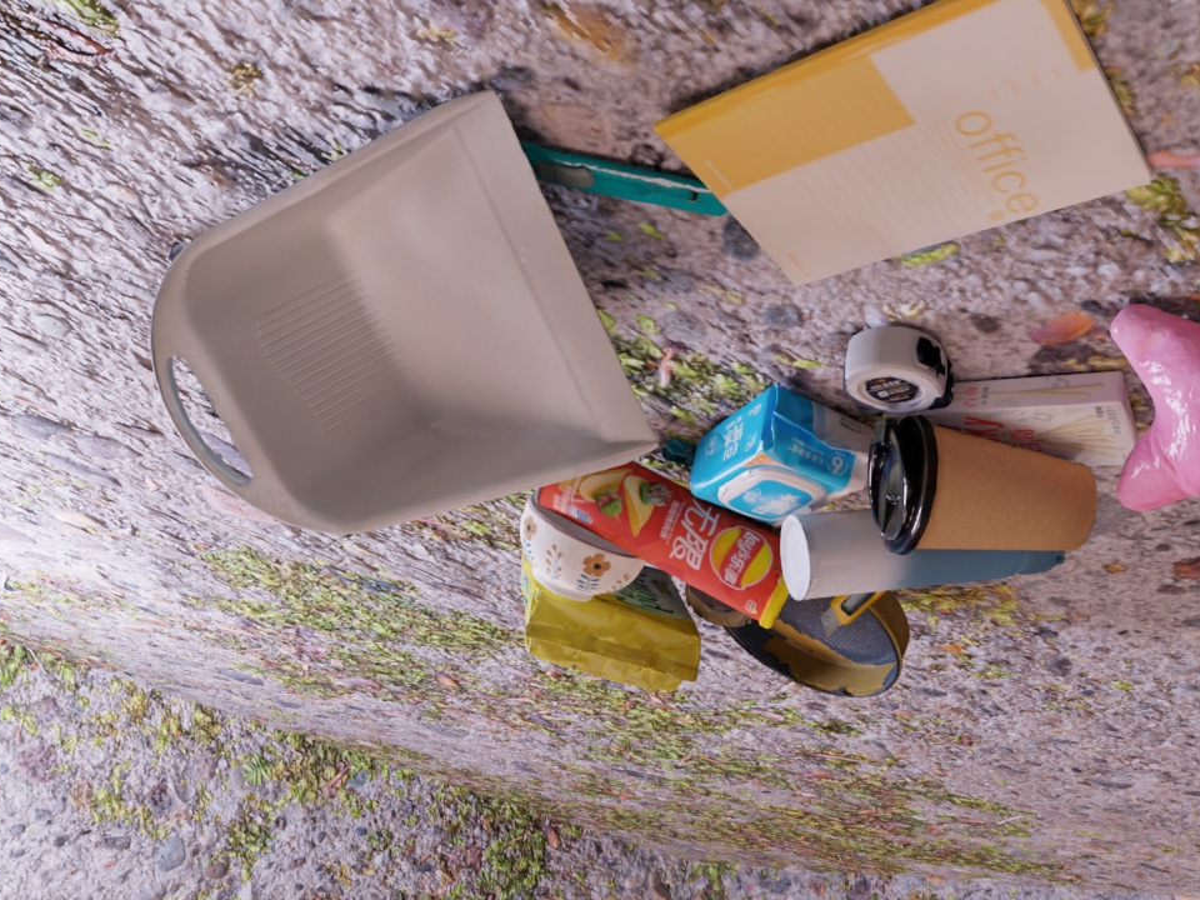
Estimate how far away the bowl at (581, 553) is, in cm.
96.9
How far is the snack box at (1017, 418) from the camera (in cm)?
78.2
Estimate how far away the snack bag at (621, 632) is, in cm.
108.3
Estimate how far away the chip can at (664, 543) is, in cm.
92.1
